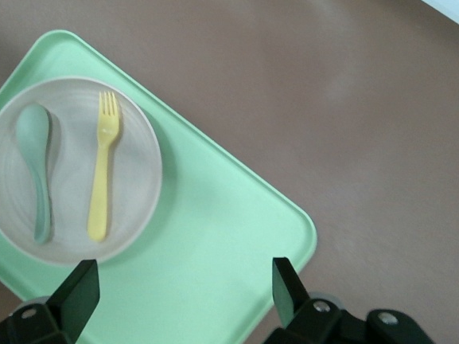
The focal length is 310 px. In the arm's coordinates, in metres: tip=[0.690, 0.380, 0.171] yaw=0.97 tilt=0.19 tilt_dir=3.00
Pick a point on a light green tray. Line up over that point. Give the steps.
Light green tray: pixel (191, 282)
Where the gripper would land: (208, 219)
Error right in the image ≈ -0.019 m
Error up in the image ≈ -0.066 m
Image right, in the arm's axes = (cos(yaw), sin(yaw)) = (cos(0.97), sin(0.97)) = (0.565, 0.825)
Image up, in the arm's axes = (-sin(yaw), cos(yaw)) = (-0.825, 0.565)
Move = error right · image right + error up · image up = -0.019 · (0.565, 0.825) + (-0.066) · (-0.825, 0.565) = (0.044, -0.053) m
Goal = tip + move = (0.690, 0.380) + (0.044, -0.053) = (0.734, 0.327) m
Distance to move = √(0.044² + (-0.053)²) = 0.069 m
Lined up already (within 0.02 m)? 0.069 ≥ 0.02, so no
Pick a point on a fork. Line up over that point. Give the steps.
Fork: pixel (110, 123)
Where the gripper would land: (208, 219)
Error right in the image ≈ -0.102 m
Error up in the image ≈ 0.103 m
Image right, in the arm's axes = (cos(yaw), sin(yaw)) = (cos(0.97), sin(0.97)) = (0.565, 0.825)
Image up, in the arm's axes = (-sin(yaw), cos(yaw)) = (-0.825, 0.565)
Move = error right · image right + error up · image up = -0.102 · (0.565, 0.825) + 0.103 · (-0.825, 0.565) = (-0.143, -0.026) m
Goal = tip + move = (0.690, 0.380) + (-0.143, -0.026) = (0.547, 0.354) m
Distance to move = √((-0.143)² + (-0.026)²) = 0.145 m
Lined up already (within 0.02 m)? 0.145 ≥ 0.02, so no
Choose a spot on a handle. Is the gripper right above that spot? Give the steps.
Handle: pixel (97, 218)
Where the gripper would land: (208, 219)
Error right in the image ≈ -0.119 m
Error up in the image ≈ 0.002 m
Image right, in the arm's axes = (cos(yaw), sin(yaw)) = (cos(0.97), sin(0.97)) = (0.565, 0.825)
Image up, in the arm's axes = (-sin(yaw), cos(yaw)) = (-0.825, 0.565)
Move = error right · image right + error up · image up = -0.119 · (0.565, 0.825) + 0.002 · (-0.825, 0.565) = (-0.069, -0.097) m
Goal = tip + move = (0.690, 0.380) + (-0.069, -0.097) = (0.621, 0.283) m
Distance to move = √((-0.069)² + (-0.097)²) = 0.119 m
Lined up (within 0.02 m)? 0.119 ≥ 0.02, so no
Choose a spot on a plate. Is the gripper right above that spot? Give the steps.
Plate: pixel (69, 99)
Where the gripper would land: (208, 219)
Error right in the image ≈ -0.148 m
Error up in the image ≈ 0.131 m
Image right, in the arm's axes = (cos(yaw), sin(yaw)) = (cos(0.97), sin(0.97)) = (0.565, 0.825)
Image up, in the arm's axes = (-sin(yaw), cos(yaw)) = (-0.825, 0.565)
Move = error right · image right + error up · image up = -0.148 · (0.565, 0.825) + 0.131 · (-0.825, 0.565) = (-0.192, -0.048) m
Goal = tip + move = (0.690, 0.380) + (-0.192, -0.048) = (0.498, 0.332) m
Distance to move = √((-0.192)² + (-0.048)²) = 0.198 m
Lined up (within 0.02 m)? 0.198 ≥ 0.02, so no
